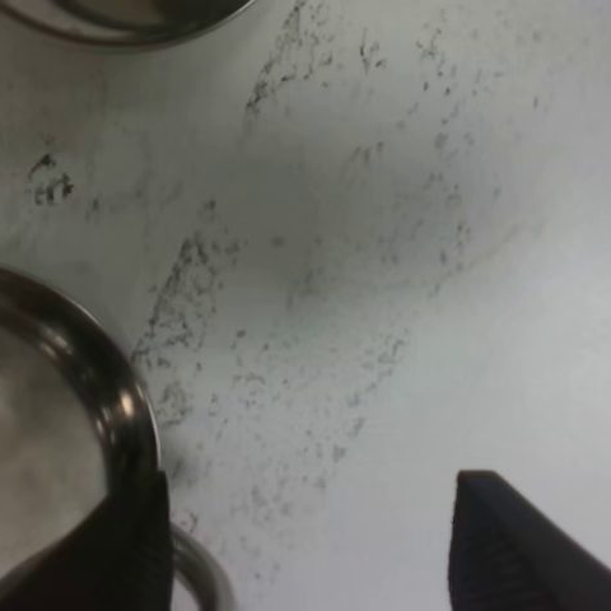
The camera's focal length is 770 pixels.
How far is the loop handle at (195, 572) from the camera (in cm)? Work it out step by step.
Real size: about 1.1 cm
Endpoints: (182, 581), (216, 559)
Size in the image = sqrt((216 - 182)^2 + (581 - 559)^2) = 40 px
Depth = focal length * real size / size in the image = 770 * 1.1 / 40 = 21.2 cm
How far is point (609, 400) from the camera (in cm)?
18.2
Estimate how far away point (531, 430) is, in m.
0.185
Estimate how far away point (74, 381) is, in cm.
17.6
